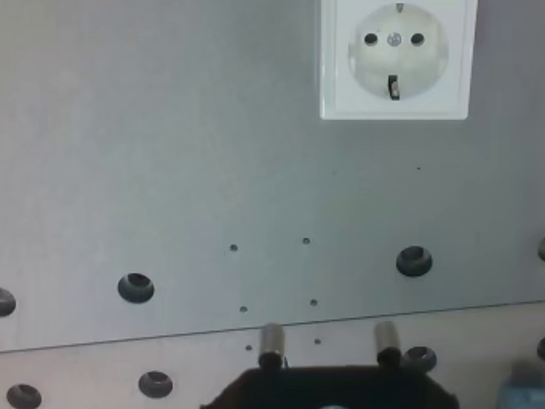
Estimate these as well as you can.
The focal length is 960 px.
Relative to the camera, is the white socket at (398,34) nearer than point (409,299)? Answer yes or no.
yes
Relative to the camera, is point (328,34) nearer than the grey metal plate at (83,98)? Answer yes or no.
yes
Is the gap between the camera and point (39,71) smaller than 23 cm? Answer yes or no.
no
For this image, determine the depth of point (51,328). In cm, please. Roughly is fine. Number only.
51
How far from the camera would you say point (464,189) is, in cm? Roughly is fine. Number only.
46
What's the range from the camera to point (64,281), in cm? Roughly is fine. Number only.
49
